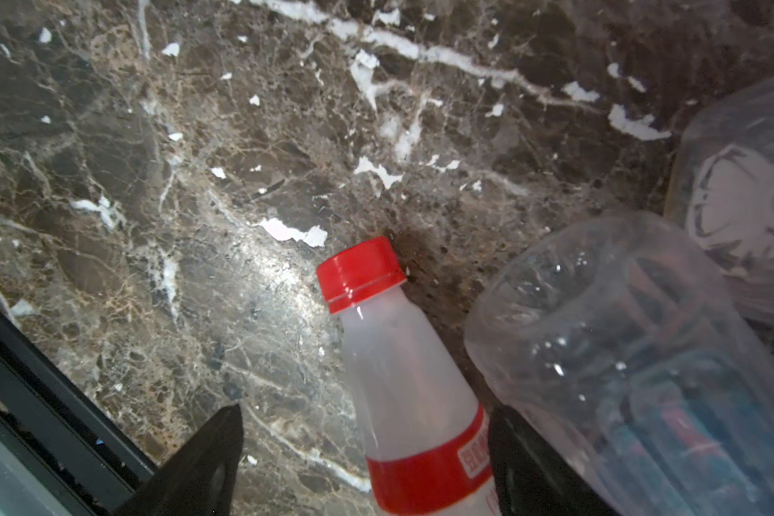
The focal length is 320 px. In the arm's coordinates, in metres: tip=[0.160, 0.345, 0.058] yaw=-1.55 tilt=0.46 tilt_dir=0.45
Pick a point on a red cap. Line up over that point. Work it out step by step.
Red cap: pixel (361, 275)
Going straight down, the gripper lands at: (366, 405)
Error right in the image: about -0.001 m
Error up in the image: about 0.040 m
Image right, in the arm's axes = (cos(yaw), sin(yaw)) = (cos(-1.55), sin(-1.55)) = (0.021, -1.000)
Image up, in the arm's axes = (-sin(yaw), cos(yaw)) = (1.000, 0.021)
Move = error right * image right + error up * image up = -0.001 * (0.021, -1.000) + 0.040 * (1.000, 0.021) = (0.040, 0.002) m
Target = tip + move = (0.160, 0.345) + (0.040, 0.002) = (0.200, 0.347) m
Distance to move = sqrt(0.040^2 + 0.002^2) = 0.040 m
Lined up already (within 0.02 m)? 0.040 >= 0.02, so no
